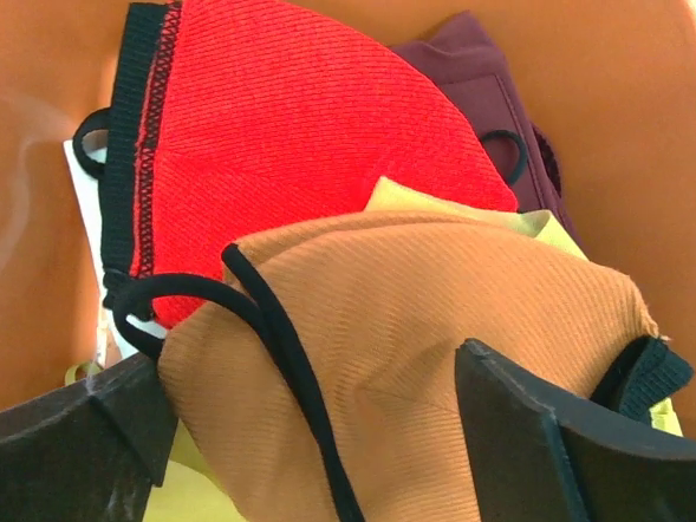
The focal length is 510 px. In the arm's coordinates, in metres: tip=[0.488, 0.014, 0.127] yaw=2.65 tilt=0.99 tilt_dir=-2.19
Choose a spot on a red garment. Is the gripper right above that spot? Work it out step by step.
Red garment: pixel (298, 112)
Spot straight below the gripper: (319, 349)
Gap right in the image ≈ -0.003 m
Gap up in the image ≈ 0.084 m
Image right, in the arm's axes = (cos(yaw), sin(yaw)) = (cos(2.65), sin(2.65)) = (-0.882, 0.472)
Image up, in the arm's axes = (-sin(yaw), cos(yaw)) = (-0.472, -0.882)
Move = gap right × image right + gap up × image up = -0.003 × (-0.882, 0.472) + 0.084 × (-0.472, -0.882) = (-0.037, -0.076) m
Goal = tip + move = (0.488, 0.014) + (-0.037, -0.076) = (0.451, -0.062) m
Distance to move = √((-0.037)² + (-0.076)²) = 0.085 m
Lined up (within 0.02 m)? 0.085 ≥ 0.02, so no
